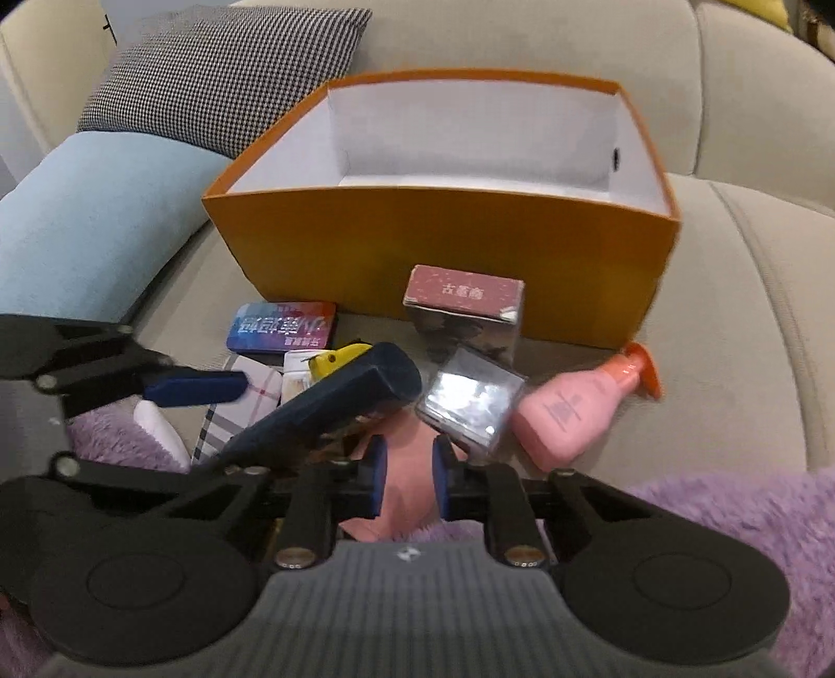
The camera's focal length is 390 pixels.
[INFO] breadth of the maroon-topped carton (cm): 5.4
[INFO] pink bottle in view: yes
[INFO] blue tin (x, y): x=282, y=326
